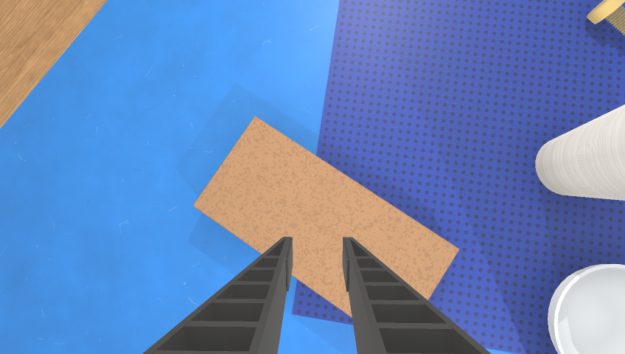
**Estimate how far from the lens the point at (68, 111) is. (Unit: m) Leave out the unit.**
0.339

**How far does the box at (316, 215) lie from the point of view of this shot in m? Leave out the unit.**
0.284

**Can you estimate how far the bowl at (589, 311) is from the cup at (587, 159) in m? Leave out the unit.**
0.157

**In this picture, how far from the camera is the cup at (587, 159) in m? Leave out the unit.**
0.238

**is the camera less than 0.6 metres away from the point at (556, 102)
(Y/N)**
Y

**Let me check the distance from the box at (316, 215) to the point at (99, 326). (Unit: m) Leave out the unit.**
0.254

